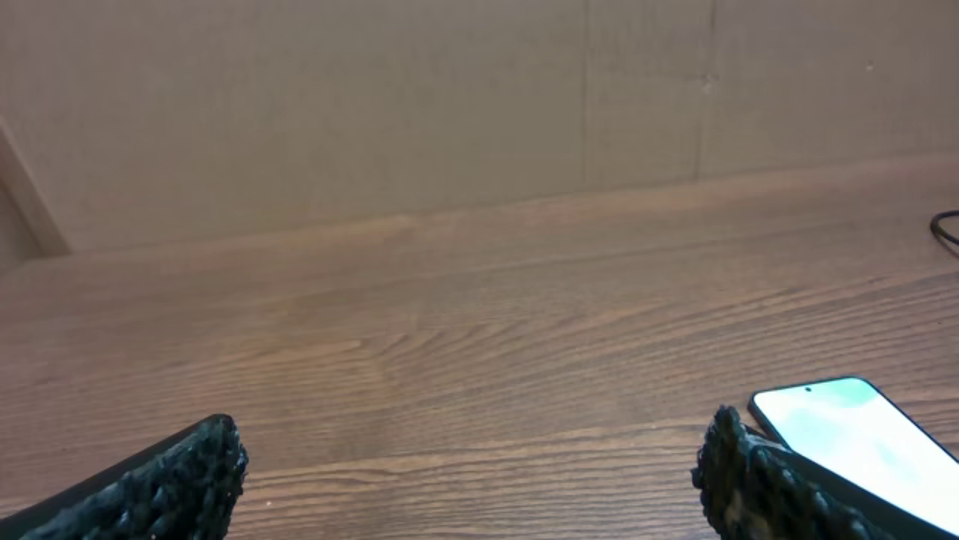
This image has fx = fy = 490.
[request] Estimate the distance between the camera and the phone. I need it in centimetres.
[reply] 27.6
[request] Does the end effector have to travel left to line up with the phone? True or false?
[reply] False.
